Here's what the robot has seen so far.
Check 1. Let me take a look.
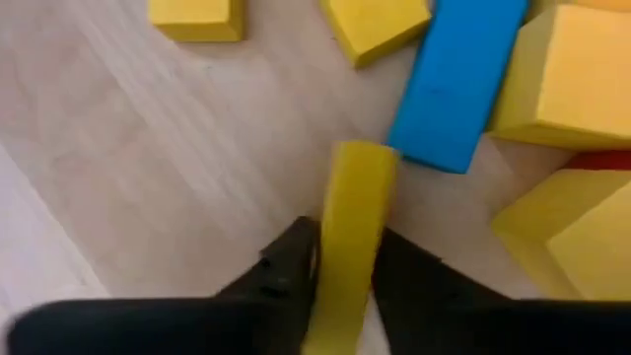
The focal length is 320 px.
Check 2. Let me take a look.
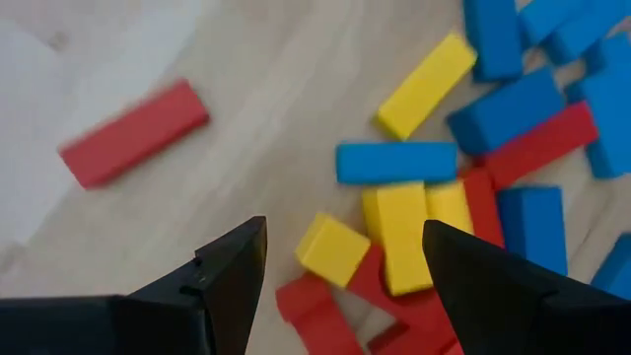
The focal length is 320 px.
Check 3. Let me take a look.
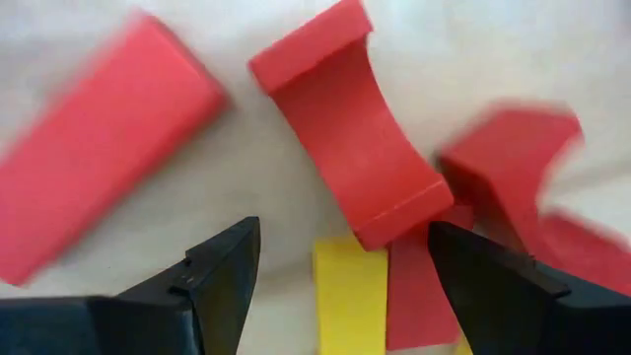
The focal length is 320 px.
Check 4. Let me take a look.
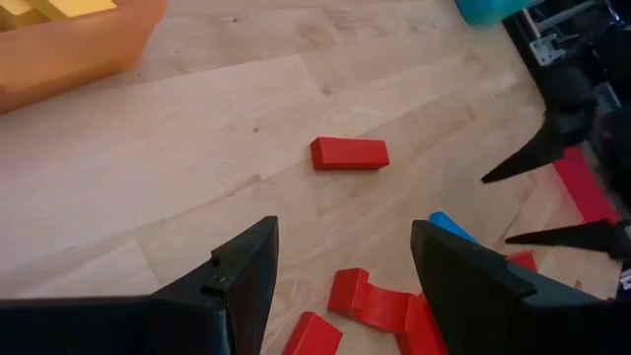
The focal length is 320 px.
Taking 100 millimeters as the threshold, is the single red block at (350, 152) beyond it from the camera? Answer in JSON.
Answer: {"value": true}
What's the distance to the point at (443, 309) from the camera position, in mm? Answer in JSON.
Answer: {"value_mm": 86}
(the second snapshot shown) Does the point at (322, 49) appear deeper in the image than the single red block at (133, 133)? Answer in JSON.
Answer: {"value": true}
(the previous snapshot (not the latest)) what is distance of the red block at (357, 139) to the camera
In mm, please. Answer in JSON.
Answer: {"value_mm": 92}
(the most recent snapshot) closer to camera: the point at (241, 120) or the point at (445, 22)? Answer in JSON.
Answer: {"value": "point at (241, 120)"}
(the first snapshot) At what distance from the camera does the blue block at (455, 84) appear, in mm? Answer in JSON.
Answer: {"value_mm": 90}
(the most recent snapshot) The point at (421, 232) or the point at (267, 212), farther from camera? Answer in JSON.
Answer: {"value": "point at (267, 212)"}
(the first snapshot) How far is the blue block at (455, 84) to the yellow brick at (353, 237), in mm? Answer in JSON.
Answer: {"value_mm": 52}
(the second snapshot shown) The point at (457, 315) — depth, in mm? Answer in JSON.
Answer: {"value_mm": 86}
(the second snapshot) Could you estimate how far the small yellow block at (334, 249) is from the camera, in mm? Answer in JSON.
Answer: {"value_mm": 175}
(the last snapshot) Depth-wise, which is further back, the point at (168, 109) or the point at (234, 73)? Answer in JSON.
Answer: {"value": "point at (234, 73)"}
